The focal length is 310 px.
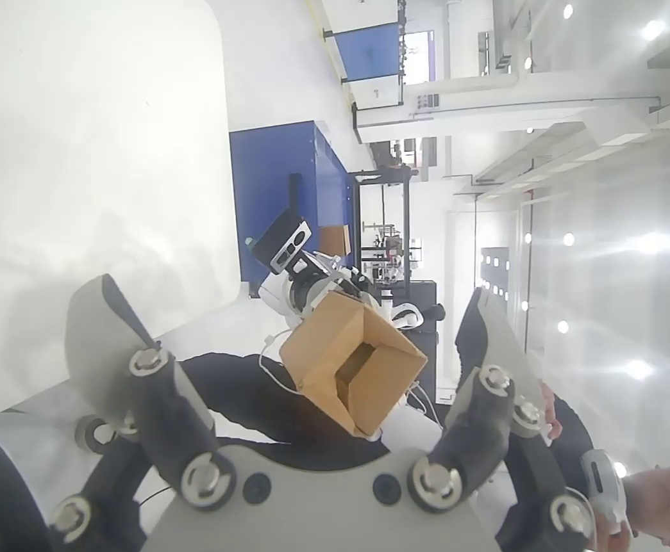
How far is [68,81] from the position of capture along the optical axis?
307 mm

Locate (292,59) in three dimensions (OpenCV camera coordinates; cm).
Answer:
(-43.1, -220.8, 305.4)

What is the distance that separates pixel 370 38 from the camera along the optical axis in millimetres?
4267

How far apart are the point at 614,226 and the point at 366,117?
469.9 cm

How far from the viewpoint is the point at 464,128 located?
18.861ft

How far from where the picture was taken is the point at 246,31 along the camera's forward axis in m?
2.13

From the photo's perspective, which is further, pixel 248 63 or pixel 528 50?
pixel 528 50

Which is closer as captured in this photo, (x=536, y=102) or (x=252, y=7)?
(x=252, y=7)

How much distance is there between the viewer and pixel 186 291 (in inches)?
19.85

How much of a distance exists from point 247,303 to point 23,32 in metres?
1.96

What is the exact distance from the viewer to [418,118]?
228.23 inches

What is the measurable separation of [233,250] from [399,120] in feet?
20.44

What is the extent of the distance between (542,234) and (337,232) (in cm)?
709.4

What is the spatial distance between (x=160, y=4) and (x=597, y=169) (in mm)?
6925

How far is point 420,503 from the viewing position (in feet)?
0.18

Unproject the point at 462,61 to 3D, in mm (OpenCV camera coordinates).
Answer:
(2456, -4123, 5788)

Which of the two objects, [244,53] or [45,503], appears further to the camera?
[244,53]

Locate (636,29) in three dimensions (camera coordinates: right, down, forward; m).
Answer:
(3.820, -3.107, 3.485)

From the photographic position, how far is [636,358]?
13.959ft

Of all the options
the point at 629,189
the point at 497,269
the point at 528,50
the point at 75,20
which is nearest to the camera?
the point at 75,20

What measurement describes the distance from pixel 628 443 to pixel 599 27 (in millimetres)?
5948

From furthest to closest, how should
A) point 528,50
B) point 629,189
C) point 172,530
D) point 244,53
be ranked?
point 528,50
point 629,189
point 244,53
point 172,530

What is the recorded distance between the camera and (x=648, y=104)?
156.54 inches
